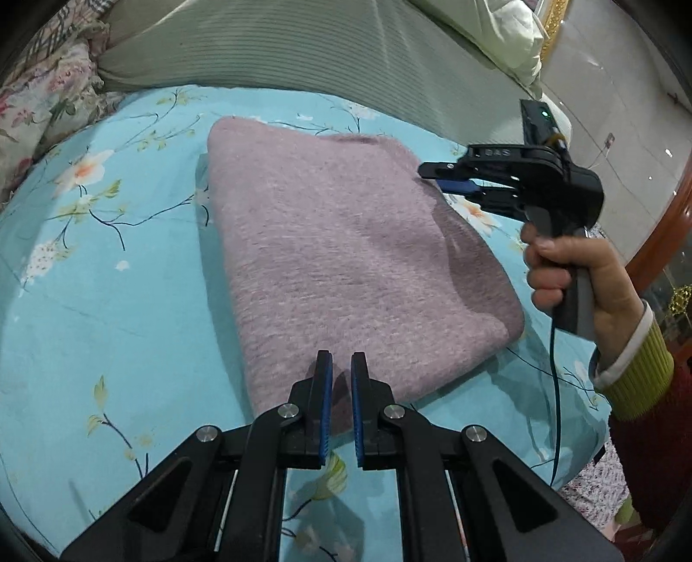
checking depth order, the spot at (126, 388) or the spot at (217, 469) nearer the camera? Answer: The spot at (217, 469).
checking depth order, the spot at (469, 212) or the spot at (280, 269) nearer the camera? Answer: The spot at (280, 269).
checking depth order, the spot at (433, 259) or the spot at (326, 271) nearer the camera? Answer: The spot at (326, 271).
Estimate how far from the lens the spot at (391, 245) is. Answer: About 198 millimeters.
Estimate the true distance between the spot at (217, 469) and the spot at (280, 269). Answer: About 113 millimeters.
